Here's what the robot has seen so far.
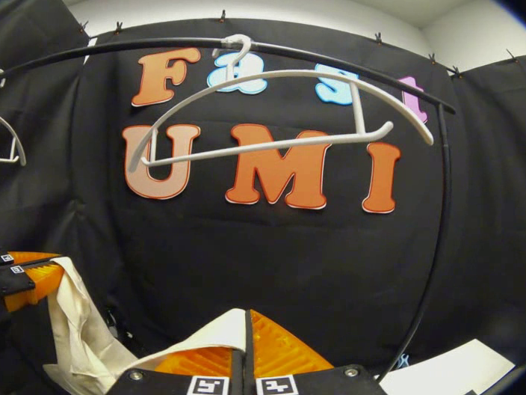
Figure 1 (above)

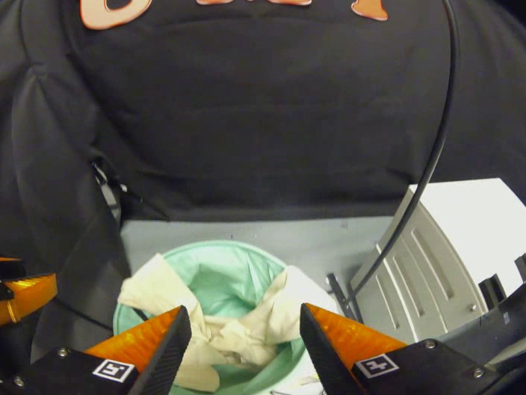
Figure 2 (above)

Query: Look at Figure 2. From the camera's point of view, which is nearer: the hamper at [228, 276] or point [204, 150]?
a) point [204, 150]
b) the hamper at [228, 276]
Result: b
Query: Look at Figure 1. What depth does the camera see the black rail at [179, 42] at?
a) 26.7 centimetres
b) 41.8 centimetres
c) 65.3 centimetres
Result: a
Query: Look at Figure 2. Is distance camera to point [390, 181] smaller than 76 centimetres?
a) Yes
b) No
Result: b
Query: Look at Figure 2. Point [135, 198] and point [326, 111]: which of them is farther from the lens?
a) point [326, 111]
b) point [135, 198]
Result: b
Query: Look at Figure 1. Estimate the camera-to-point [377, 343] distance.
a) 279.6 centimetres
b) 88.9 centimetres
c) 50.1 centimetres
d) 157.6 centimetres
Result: b
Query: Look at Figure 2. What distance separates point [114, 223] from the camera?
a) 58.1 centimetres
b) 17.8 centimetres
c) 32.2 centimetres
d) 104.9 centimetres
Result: d
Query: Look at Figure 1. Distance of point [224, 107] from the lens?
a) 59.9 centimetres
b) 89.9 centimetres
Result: b
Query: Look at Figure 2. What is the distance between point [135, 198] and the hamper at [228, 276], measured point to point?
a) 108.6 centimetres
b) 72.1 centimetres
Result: b
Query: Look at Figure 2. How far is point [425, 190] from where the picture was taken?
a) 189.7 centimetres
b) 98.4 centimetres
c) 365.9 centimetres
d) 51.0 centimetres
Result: d
